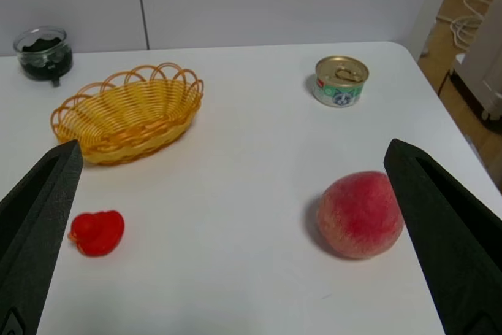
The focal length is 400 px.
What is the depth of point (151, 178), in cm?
44.6
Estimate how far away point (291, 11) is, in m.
0.572
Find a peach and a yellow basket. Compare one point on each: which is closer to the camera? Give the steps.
Peach: at (359, 215), depth ~ 32.4 cm
Yellow basket: at (128, 118), depth ~ 48.7 cm
Depths: 32.4 < 48.7
Closer: peach
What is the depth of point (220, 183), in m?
0.436
